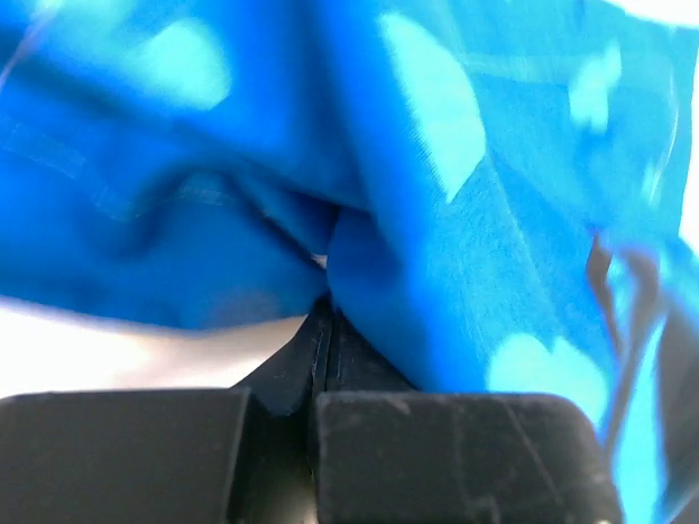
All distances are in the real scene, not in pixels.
Pixel <185, 269> and pixel <254, 63> are 6.2 centimetres apart.
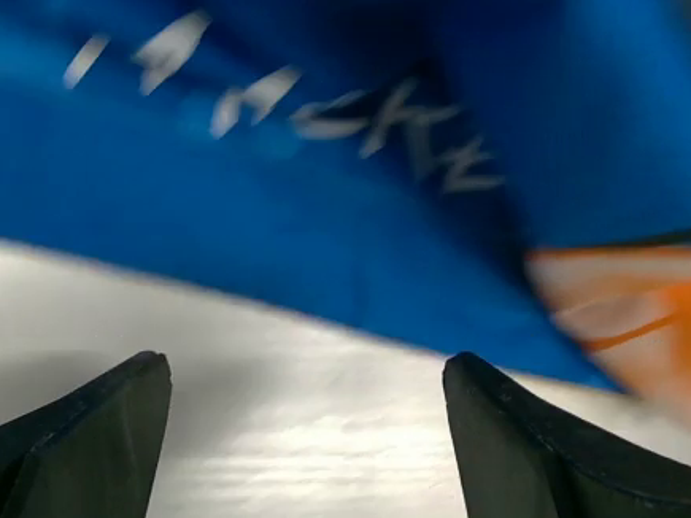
Pixel <350, 57> and pixel <340, 215> are 4.9 centimetres apart.
